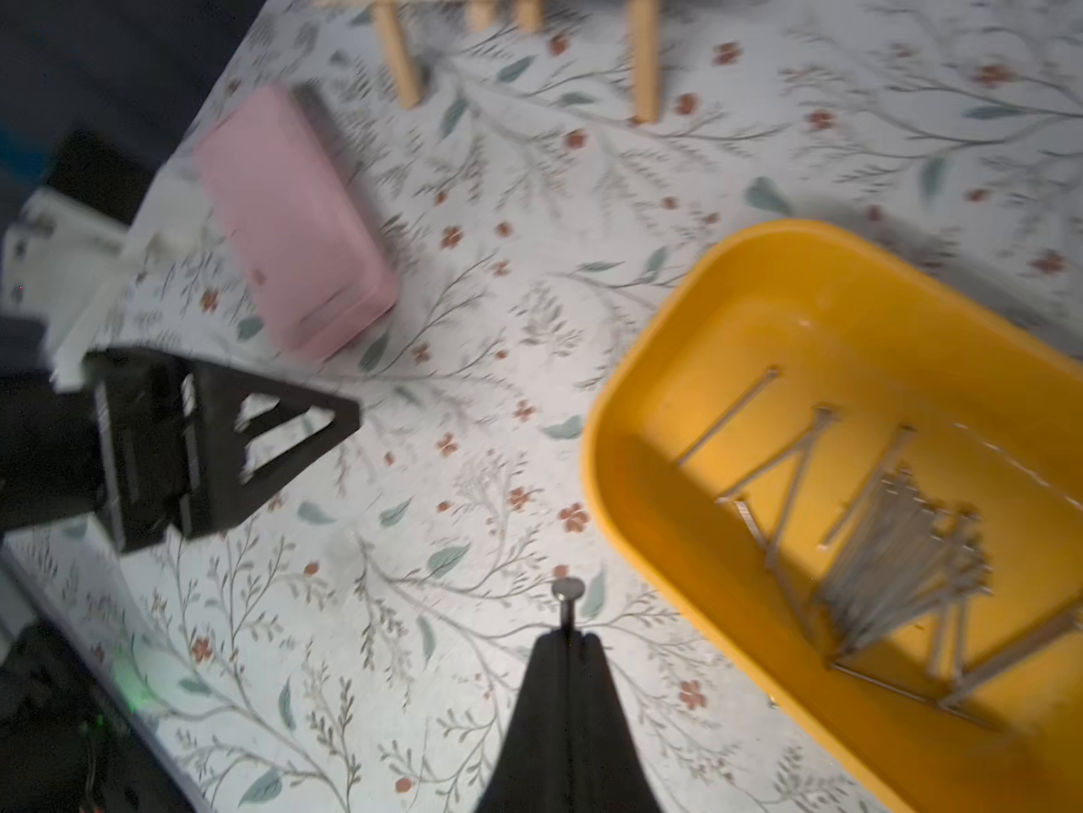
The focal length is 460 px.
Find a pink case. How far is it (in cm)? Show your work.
Location: (319, 275)
Opposite edges: (237, 255), (346, 192)
Size in pixels = √((346 − 237)² + (255 − 192)²) = 126 px
Real size ≈ 9.0 cm
Distance = focal length × real size / size in pixels = 460 × 9.0 / 126 = 32.9 cm
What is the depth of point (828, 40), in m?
0.285
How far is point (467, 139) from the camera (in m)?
0.333
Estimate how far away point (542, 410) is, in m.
0.286
